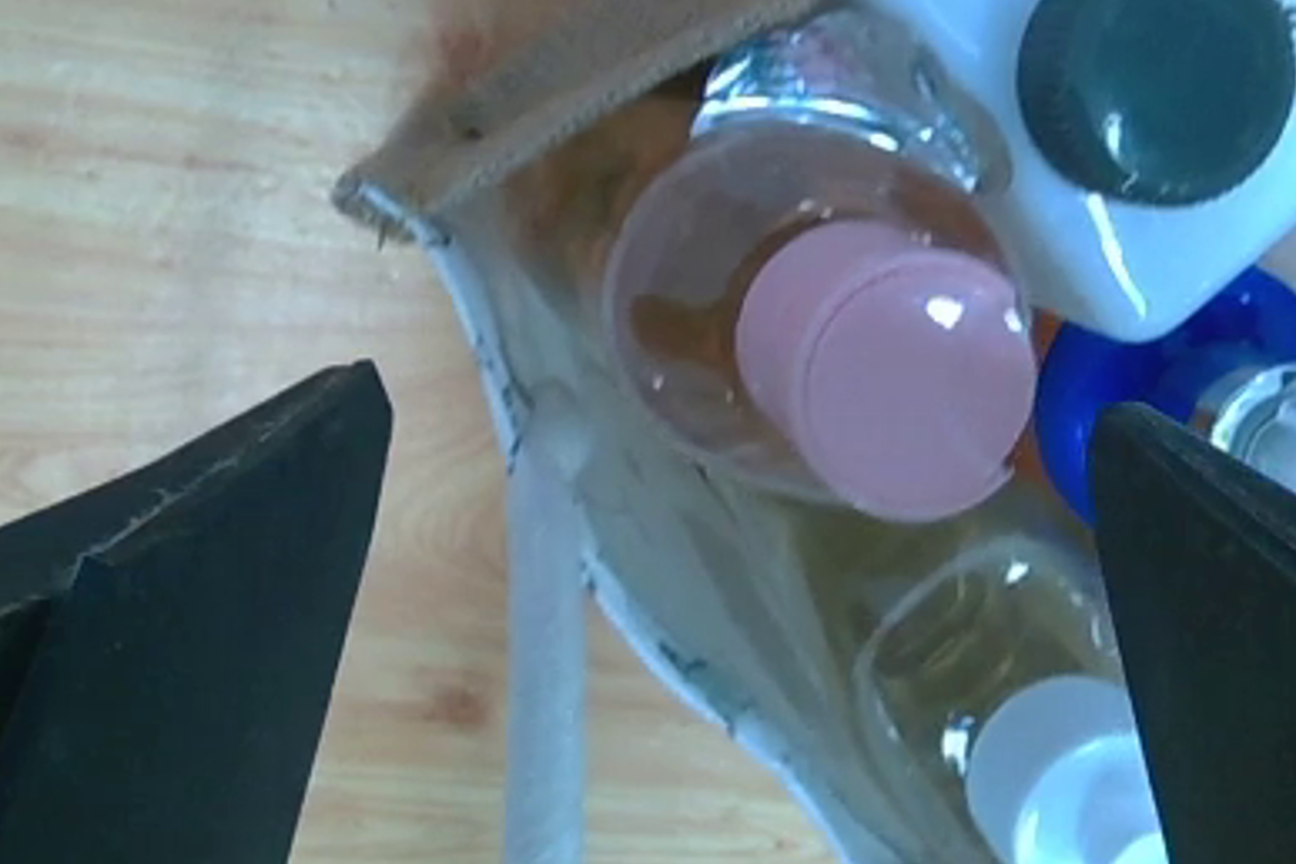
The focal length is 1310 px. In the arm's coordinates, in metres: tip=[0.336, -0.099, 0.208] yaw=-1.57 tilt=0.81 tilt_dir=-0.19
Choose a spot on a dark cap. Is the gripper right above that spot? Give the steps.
Dark cap: at (1123, 78)
Where the gripper would land: (698, 377)
Offset right in the image ≈ 0.052 m
Offset up in the image ≈ 0.040 m
Image right, in the arm's axes = (cos(yaw), sin(yaw)) = (cos(-1.57), sin(-1.57)) = (0.001, -1.000)
Image up, in the arm's axes = (-sin(yaw), cos(yaw)) = (1.000, 0.001)
Move = offset right · image right + offset up · image up = 0.052 · (0.001, -1.000) + 0.040 · (1.000, 0.001) = (0.040, -0.052) m
Goal = tip + move = (0.336, -0.099) + (0.040, -0.052) = (0.376, -0.151) m
Length of the move = √(0.040² + (-0.052)²) = 0.066 m
Lined up (within 0.02 m)? 0.066 ≥ 0.02, so no
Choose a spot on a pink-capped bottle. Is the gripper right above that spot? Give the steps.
Pink-capped bottle: at (889, 386)
Where the gripper would land: (698, 377)
Offset right in the image ≈ 0.015 m
Offset up in the image ≈ 0.005 m
Image right, in the arm's axes = (cos(yaw), sin(yaw)) = (cos(-1.57), sin(-1.57)) = (0.001, -1.000)
Image up, in the arm's axes = (-sin(yaw), cos(yaw)) = (1.000, 0.001)
Move = offset right · image right + offset up · image up = 0.015 · (0.001, -1.000) + 0.005 · (1.000, 0.001) = (0.005, -0.015) m
Goal = tip + move = (0.336, -0.099) + (0.005, -0.015) = (0.341, -0.114) m
Length of the move = √(0.005² + (-0.015)²) = 0.016 m
Lined up (within 0.02 m)? 0.016 < 0.02, so yes
